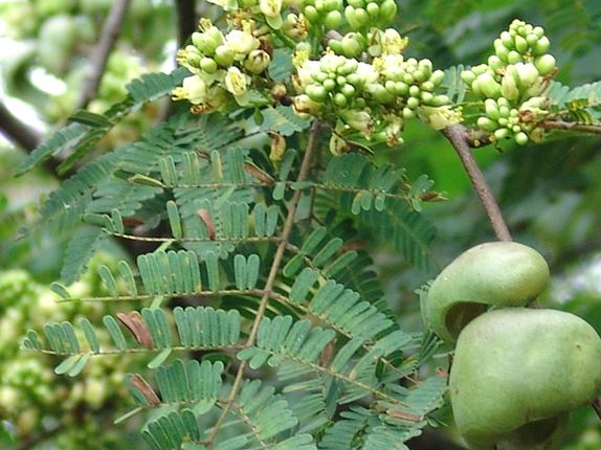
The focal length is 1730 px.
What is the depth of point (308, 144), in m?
0.395
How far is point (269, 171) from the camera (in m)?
0.397
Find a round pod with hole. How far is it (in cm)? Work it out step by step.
Position in the image: (521, 379)
Endpoints: (463, 437), (584, 320)
Size in pixels = sqrt((584 - 463)**2 + (437 - 320)**2) = 168 px
Real size ~ 3.1 cm
Depth = focal length * real size / size in pixels = 1730 * 3.1 / 168 = 31.9 cm
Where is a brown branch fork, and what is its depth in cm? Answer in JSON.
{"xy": [599, 405], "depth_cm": 32.8}
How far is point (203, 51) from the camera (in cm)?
36.3
